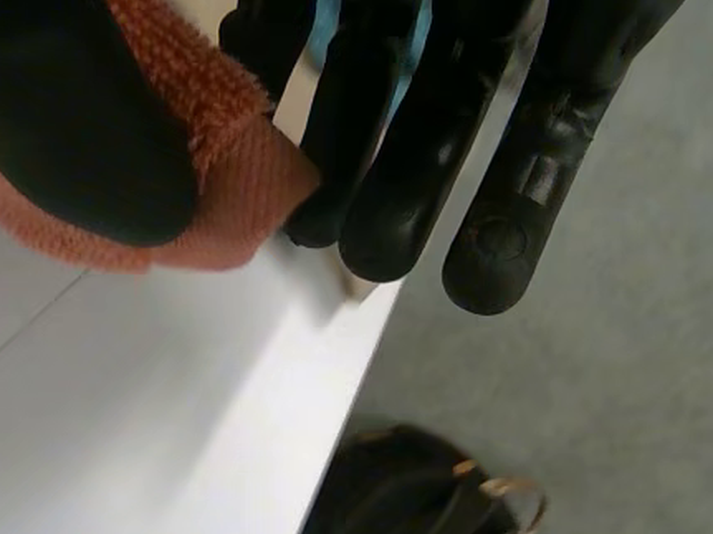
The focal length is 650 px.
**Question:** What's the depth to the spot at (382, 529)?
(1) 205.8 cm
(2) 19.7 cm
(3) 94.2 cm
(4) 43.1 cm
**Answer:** (3)

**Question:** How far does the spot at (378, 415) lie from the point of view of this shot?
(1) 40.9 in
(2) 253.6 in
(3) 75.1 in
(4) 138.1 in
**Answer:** (1)

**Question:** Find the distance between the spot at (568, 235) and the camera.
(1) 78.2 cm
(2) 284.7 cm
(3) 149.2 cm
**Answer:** (1)

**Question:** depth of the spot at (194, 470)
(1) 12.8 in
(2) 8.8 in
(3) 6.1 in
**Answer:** (2)

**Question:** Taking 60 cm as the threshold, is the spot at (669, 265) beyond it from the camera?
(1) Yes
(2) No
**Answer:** (1)

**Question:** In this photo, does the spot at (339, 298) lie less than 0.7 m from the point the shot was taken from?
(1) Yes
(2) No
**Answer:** (1)

